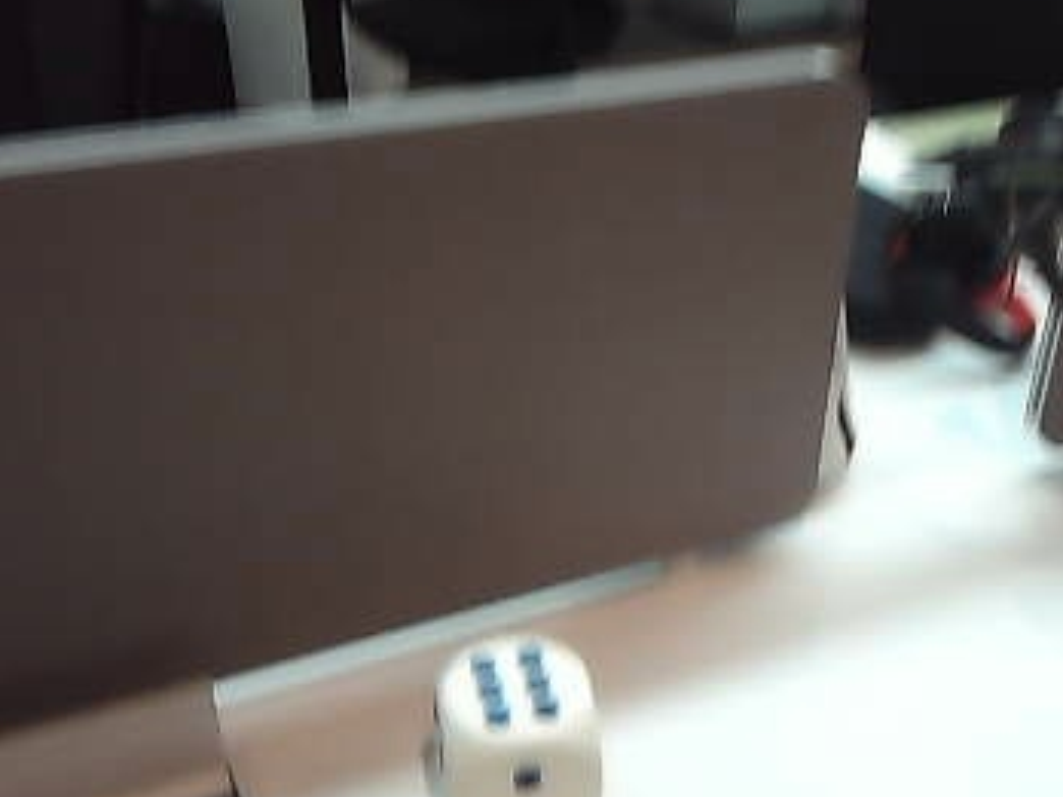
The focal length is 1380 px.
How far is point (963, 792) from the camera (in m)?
0.80
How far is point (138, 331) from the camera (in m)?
0.68
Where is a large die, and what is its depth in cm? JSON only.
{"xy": [517, 746], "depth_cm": 70.9}
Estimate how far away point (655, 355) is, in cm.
83.7
